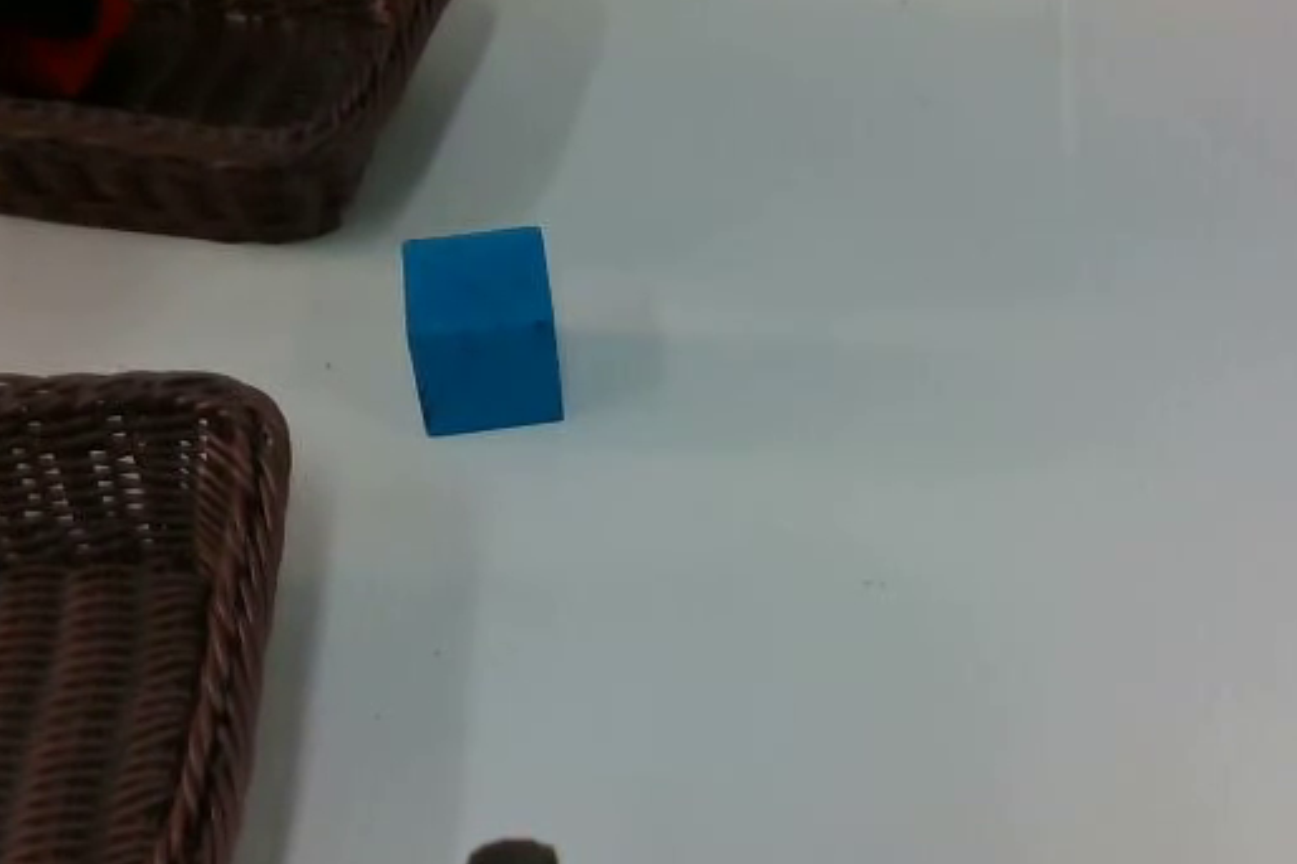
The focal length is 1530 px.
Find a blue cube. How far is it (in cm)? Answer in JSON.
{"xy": [484, 348], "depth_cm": 50.6}
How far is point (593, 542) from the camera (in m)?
0.502
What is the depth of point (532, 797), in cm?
44.1
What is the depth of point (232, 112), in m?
0.637
